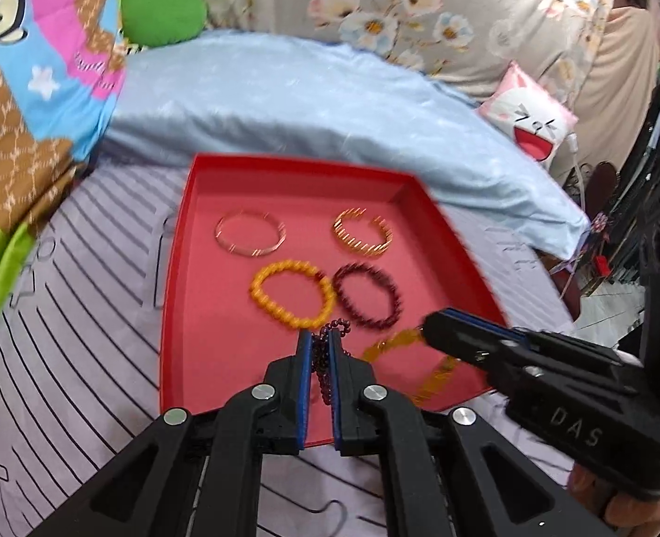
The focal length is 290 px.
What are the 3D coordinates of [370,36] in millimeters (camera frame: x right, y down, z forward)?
(167, -889, 834)

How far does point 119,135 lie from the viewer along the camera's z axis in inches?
11.48

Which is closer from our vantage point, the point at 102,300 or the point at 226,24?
the point at 102,300

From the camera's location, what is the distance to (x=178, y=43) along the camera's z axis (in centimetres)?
59.5

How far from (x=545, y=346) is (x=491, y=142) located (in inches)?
30.85

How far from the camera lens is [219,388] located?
16.1 cm

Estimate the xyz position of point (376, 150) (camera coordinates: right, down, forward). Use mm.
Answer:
(69, -172, 393)

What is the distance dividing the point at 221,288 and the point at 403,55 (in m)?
1.18

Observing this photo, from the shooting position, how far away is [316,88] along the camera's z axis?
48.5cm

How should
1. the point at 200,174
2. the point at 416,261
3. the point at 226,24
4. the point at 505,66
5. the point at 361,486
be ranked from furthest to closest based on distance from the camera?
1. the point at 505,66
2. the point at 226,24
3. the point at 416,261
4. the point at 200,174
5. the point at 361,486

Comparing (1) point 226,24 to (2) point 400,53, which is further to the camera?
(2) point 400,53

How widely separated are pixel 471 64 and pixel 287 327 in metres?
1.28

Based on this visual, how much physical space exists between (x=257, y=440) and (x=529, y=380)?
0.08 metres

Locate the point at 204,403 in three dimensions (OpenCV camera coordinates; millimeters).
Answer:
(-76, 84, 152)

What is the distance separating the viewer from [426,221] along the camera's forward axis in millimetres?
293

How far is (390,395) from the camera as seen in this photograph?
3.02 inches

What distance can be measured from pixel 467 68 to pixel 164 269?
4.281ft

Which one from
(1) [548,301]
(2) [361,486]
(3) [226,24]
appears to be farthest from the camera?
(3) [226,24]

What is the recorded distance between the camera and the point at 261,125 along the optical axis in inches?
13.43

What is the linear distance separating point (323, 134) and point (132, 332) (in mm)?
334

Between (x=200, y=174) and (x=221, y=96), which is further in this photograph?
(x=221, y=96)

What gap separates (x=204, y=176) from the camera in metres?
0.25

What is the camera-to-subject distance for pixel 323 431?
16.1cm
